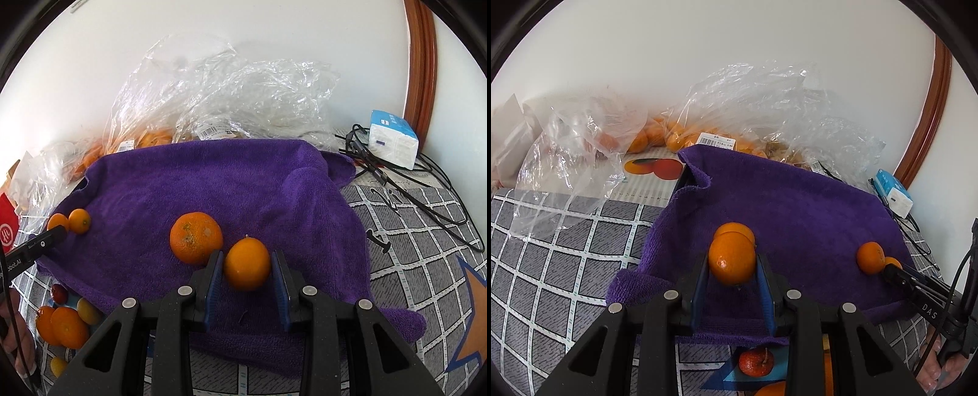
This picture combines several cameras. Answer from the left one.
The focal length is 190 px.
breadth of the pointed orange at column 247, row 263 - 2.8cm
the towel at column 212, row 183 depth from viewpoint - 21.3cm
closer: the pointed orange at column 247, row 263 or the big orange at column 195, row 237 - the pointed orange
